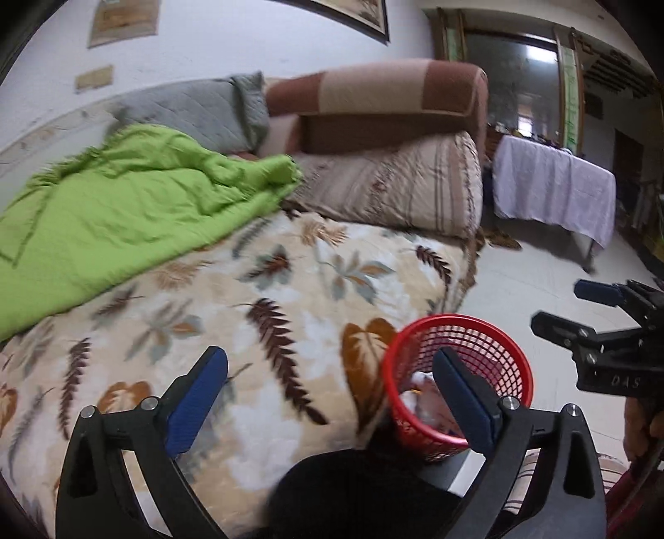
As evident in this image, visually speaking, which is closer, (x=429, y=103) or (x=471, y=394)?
(x=471, y=394)

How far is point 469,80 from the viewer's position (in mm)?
484

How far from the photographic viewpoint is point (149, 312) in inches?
15.32

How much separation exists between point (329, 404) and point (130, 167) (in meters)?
0.889

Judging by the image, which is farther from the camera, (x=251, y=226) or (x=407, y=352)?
(x=251, y=226)

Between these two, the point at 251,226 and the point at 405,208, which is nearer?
the point at 405,208

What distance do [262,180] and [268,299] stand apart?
0.473m

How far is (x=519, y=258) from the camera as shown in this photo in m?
1.329

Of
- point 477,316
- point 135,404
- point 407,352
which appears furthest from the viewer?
point 477,316

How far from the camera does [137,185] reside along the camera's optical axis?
579 millimetres

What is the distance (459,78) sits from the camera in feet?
1.633

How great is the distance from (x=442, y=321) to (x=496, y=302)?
35.45 inches

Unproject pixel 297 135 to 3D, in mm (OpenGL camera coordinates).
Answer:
(-142, 598, -964)

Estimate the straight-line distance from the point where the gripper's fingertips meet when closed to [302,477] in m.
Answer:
0.134

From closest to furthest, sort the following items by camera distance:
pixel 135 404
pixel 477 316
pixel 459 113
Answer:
1. pixel 135 404
2. pixel 459 113
3. pixel 477 316

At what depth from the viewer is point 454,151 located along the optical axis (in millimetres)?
569

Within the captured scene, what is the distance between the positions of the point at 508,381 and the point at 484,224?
72.08 inches

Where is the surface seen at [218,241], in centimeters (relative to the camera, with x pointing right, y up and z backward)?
(-30.9, 9.4, -64.8)

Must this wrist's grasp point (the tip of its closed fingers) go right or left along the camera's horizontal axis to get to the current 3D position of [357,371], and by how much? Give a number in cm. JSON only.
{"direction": "right", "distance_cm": 3.4}

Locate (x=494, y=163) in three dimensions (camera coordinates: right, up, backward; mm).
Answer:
(1143, 786, -1383)

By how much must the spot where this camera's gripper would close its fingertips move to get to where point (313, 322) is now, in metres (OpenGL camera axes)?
(-0.024, -0.032, -0.236)

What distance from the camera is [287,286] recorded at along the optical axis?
17.79 inches

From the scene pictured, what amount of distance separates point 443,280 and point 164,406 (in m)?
0.501

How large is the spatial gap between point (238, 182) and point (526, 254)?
1.756 meters

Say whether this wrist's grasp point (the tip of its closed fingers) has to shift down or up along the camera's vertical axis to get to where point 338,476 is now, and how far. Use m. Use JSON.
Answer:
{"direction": "down", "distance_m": 0.123}

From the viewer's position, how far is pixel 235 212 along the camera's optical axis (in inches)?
27.57

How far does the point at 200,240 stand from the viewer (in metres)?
0.615
